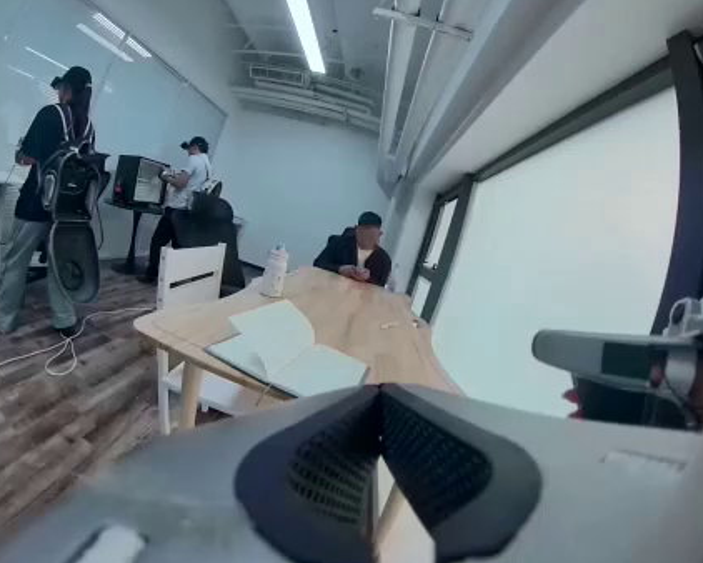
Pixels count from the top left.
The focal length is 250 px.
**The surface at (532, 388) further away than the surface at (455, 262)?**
no

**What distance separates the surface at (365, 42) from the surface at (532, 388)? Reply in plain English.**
Straight-line distance, the surface at (365, 42) to the surface at (532, 388): 11.3 feet.

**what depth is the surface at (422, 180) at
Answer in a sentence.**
The surface at (422, 180) has a depth from the camera of 7.6 feet.

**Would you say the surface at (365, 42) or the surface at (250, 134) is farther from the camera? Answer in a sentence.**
Depth comparison of the surface at (365, 42) and the surface at (250, 134): the farther is the surface at (250, 134).

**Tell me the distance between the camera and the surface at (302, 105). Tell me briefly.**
The surface at (302, 105) sits 10.5 feet from the camera.

